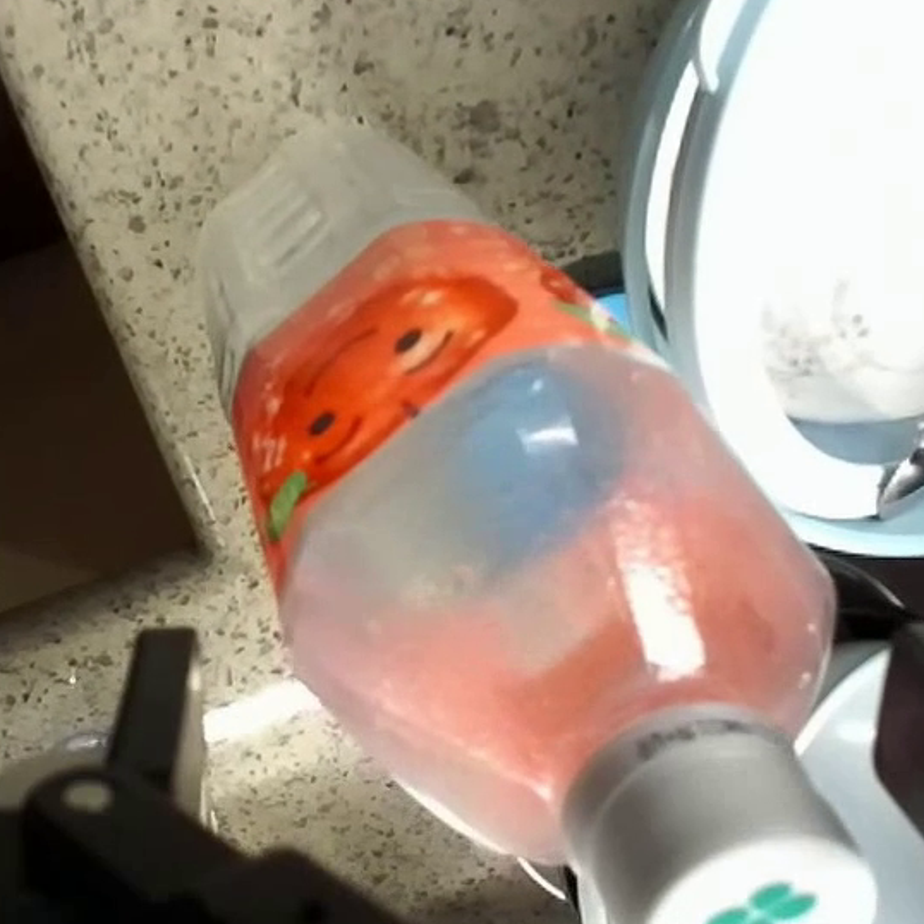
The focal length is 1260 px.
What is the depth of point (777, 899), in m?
0.145
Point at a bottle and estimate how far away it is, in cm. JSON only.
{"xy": [555, 595], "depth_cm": 17.4}
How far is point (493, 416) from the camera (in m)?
0.185
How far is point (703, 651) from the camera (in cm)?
16.9
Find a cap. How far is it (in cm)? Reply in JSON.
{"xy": [715, 857], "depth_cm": 14.3}
